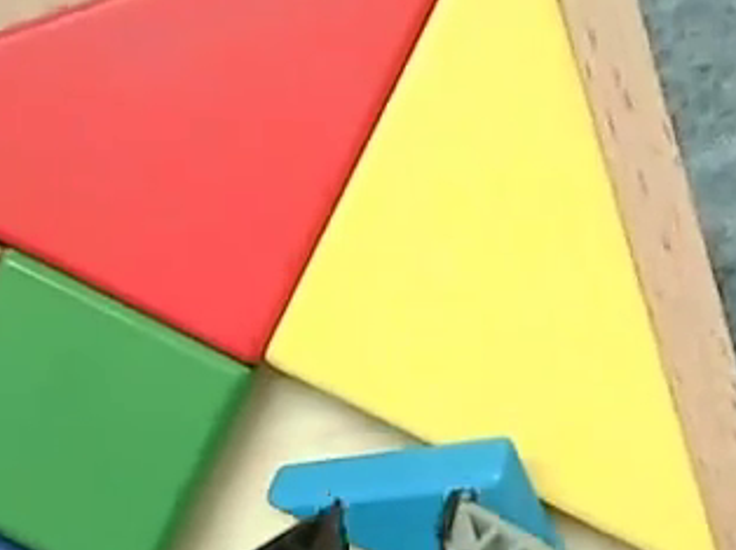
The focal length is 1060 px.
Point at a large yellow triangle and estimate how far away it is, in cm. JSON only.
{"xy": [465, 307], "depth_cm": 13.6}
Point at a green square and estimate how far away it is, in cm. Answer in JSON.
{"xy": [80, 417], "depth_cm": 13.9}
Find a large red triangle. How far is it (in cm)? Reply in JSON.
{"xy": [162, 136], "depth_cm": 13.3}
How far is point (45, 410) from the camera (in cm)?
13.9
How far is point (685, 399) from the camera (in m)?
0.14
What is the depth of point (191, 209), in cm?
13.5
